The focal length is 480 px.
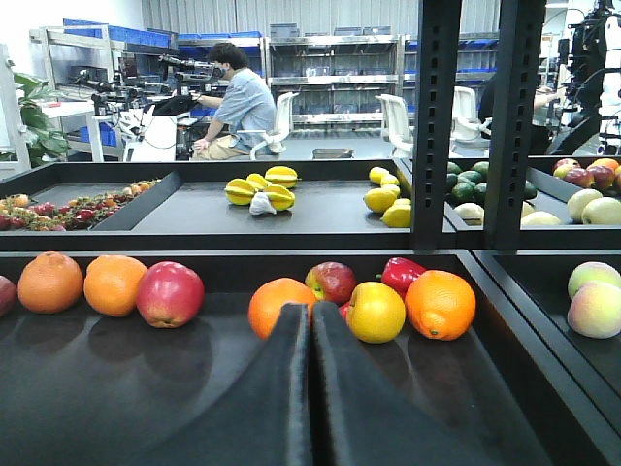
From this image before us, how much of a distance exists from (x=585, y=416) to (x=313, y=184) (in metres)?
1.173

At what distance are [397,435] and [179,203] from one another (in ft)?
4.439

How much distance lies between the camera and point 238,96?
10.639ft

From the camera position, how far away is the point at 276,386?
0.078 m

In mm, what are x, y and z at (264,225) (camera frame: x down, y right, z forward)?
(13, -107, 1152)

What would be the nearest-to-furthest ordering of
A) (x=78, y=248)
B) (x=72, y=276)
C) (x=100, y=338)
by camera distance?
(x=100, y=338) < (x=72, y=276) < (x=78, y=248)

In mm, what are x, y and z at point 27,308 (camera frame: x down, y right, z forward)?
(135, -433, 745)

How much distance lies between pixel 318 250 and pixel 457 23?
414 mm

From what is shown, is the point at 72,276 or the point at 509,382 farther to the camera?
the point at 72,276

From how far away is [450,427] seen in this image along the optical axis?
19.84 inches

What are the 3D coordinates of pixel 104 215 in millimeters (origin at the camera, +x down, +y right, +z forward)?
(-13, -514, 1212)

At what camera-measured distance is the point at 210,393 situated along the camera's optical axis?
0.567 metres

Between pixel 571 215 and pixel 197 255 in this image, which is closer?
pixel 197 255

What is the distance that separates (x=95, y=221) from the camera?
1.188m

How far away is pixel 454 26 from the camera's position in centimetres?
72.1

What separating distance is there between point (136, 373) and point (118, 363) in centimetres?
3.8

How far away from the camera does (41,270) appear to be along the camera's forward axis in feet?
2.410

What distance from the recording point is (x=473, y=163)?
152.9cm

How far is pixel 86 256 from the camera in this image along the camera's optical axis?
0.814 metres

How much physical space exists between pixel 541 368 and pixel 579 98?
2.225 m

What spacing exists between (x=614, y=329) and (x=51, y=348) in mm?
755

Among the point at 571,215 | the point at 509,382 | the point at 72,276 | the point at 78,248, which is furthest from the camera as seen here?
the point at 571,215

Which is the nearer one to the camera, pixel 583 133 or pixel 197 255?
pixel 197 255
